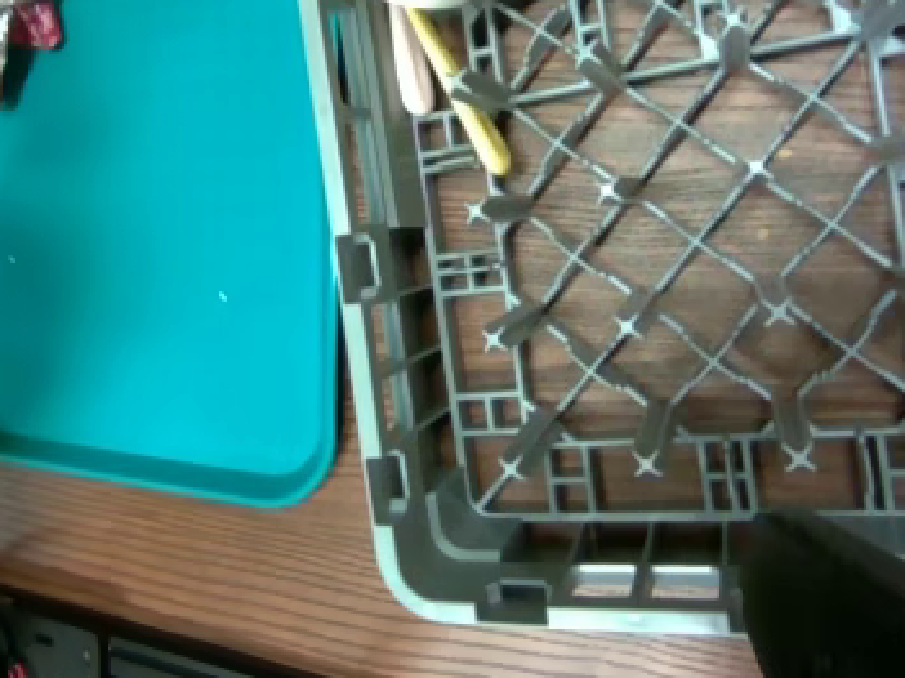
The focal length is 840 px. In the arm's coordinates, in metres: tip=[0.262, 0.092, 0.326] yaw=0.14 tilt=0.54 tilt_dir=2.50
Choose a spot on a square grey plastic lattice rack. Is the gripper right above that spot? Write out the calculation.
Square grey plastic lattice rack: pixel (648, 318)
Spot straight below the gripper: (625, 278)
Gap right in the picture: about 0.011 m
Gap up in the picture: about -0.019 m
Picture right, in the arm's axes = (cos(yaw), sin(yaw)) = (cos(0.14), sin(0.14)) = (0.990, 0.140)
Picture up, in the arm's axes = (-sin(yaw), cos(yaw)) = (-0.140, 0.990)
Move = gap right * picture right + gap up * picture up = 0.011 * (0.990, 0.140) + (-0.019) * (-0.140, 0.990) = (0.014, -0.017) m
New position = tip + move = (0.262, 0.092) + (0.014, -0.017) = (0.276, 0.075) m
Length of the move = sqrt(0.014^2 + (-0.017)^2) = 0.022 m
Lined up (within 0.02 m)? 0.022 >= 0.02, so no
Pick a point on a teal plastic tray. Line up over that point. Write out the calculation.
Teal plastic tray: pixel (137, 279)
Spot straight below the gripper: (625, 278)
Gap right in the picture: about -0.290 m
Gap up in the picture: about -0.016 m
Picture right, in the arm's axes = (cos(yaw), sin(yaw)) = (cos(0.14), sin(0.14)) = (0.990, 0.140)
Picture up, in the arm's axes = (-sin(yaw), cos(yaw)) = (-0.140, 0.990)
Move = gap right * picture right + gap up * picture up = -0.290 * (0.990, 0.140) + (-0.016) * (-0.140, 0.990) = (-0.285, -0.056) m
New position = tip + move = (0.262, 0.092) + (-0.285, -0.056) = (-0.023, 0.036) m
Length of the move = sqrt((-0.285)^2 + (-0.056)^2) = 0.290 m
Lined up to begin with (within 0.02 m)? 0.290 >= 0.02, so no
